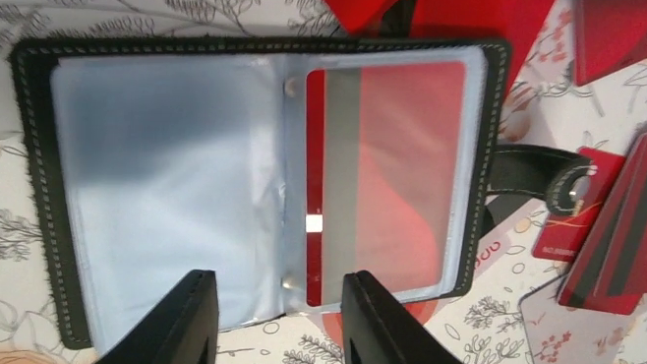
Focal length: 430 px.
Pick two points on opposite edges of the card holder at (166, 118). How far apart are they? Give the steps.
Physical size ≈ 15.4 cm
Edges: (37, 200), (496, 127)
Size in pixels = √((496 - 37)² + (200 - 127)²) = 465 px
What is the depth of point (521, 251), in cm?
19.0
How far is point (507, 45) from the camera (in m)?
0.147
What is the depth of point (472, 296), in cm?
19.1
